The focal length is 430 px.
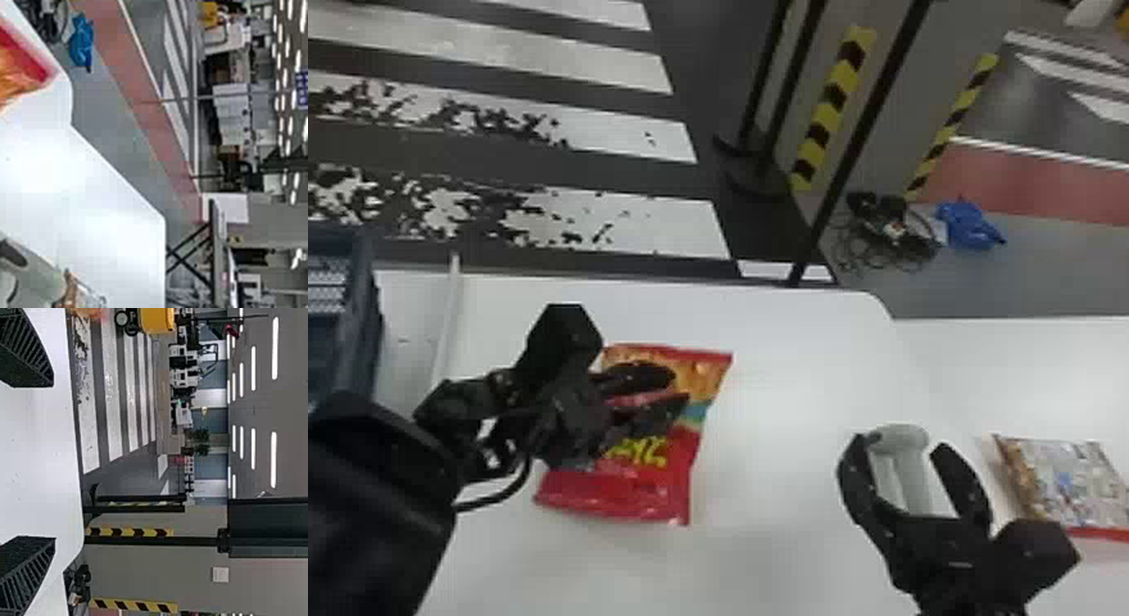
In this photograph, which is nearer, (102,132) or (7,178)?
(7,178)

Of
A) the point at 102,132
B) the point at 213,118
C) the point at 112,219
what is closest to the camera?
the point at 112,219

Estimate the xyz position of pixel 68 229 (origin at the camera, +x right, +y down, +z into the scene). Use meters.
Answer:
(-0.151, 0.133, 0.748)

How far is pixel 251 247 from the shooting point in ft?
27.584

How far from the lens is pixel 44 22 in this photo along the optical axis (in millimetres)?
2372

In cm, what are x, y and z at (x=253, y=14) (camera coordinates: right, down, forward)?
(201.8, -294.3, 961.8)

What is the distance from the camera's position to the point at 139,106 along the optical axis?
4587 mm

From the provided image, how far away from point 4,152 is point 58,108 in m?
0.188

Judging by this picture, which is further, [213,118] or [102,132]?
[213,118]

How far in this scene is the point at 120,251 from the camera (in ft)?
3.367

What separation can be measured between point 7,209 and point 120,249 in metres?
0.535

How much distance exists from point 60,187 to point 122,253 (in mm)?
370

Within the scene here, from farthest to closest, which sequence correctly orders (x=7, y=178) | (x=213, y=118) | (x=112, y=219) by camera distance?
(x=213, y=118) → (x=112, y=219) → (x=7, y=178)

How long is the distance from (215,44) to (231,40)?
31.5 cm

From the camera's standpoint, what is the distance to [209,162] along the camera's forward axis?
9257mm

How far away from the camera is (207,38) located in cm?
910.3

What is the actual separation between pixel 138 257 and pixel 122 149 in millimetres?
2675

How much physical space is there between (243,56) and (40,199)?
9148 mm

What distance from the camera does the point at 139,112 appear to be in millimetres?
4572

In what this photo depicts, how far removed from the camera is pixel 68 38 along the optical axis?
2700 millimetres

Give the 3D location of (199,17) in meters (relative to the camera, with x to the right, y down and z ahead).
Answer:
(0.871, -2.773, 8.992)

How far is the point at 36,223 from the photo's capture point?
1.971 feet
